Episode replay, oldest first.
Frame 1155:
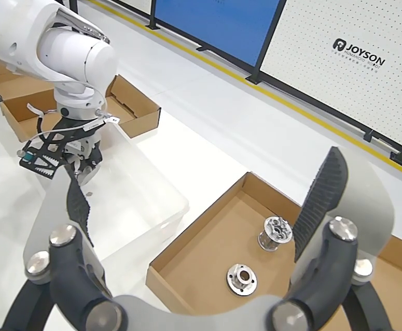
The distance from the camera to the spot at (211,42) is 2.31m.
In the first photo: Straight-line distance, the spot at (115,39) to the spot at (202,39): 0.84m.
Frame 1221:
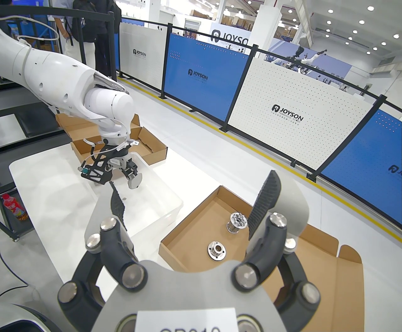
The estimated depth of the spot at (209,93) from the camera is 2.19m.
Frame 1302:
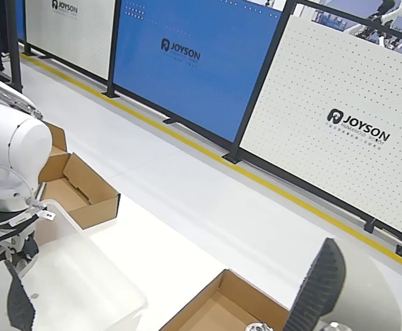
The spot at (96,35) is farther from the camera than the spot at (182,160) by 0.62m.
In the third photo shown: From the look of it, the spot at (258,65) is 2.14m from the camera.
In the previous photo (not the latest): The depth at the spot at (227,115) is 2.13m.
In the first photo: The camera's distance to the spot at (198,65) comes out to 2.28m.
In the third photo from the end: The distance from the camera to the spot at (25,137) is 0.55m.
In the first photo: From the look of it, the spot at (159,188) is 0.52m from the camera.
